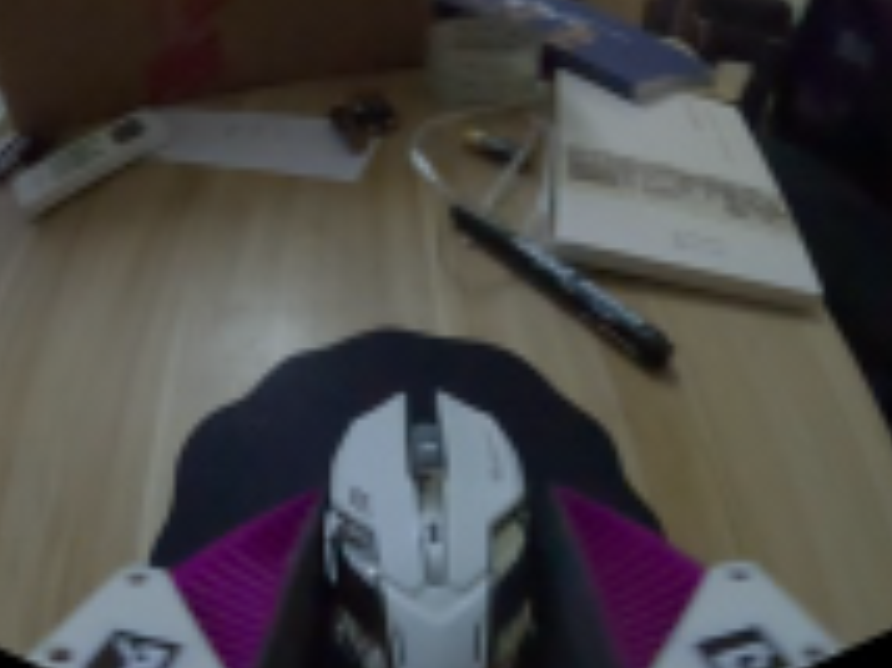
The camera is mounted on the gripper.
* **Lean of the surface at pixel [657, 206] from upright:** 88°
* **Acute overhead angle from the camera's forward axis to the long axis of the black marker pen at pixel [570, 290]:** 47°
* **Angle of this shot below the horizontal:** 51°
